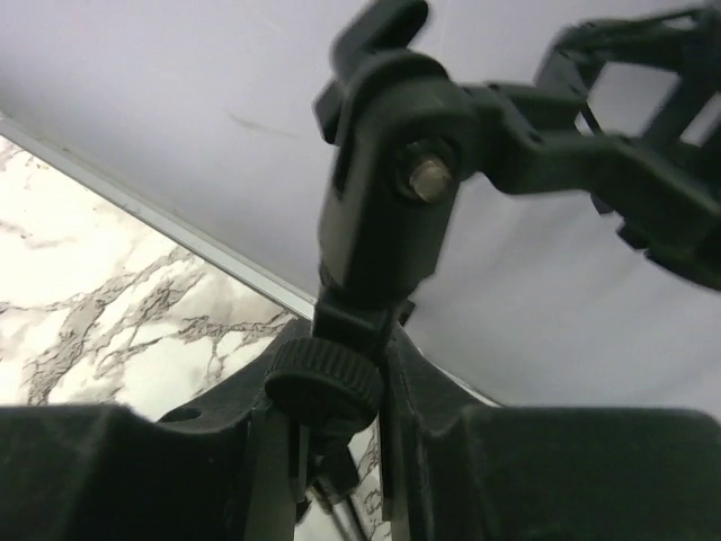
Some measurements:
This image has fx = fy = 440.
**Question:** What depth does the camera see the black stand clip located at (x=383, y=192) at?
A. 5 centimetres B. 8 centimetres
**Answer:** B. 8 centimetres

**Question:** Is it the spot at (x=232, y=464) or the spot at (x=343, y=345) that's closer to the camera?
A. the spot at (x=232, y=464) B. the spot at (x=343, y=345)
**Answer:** A. the spot at (x=232, y=464)

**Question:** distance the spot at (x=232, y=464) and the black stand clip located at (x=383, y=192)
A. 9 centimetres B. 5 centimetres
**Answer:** B. 5 centimetres

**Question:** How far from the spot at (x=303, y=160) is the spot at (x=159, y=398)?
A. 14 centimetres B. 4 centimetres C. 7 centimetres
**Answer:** A. 14 centimetres

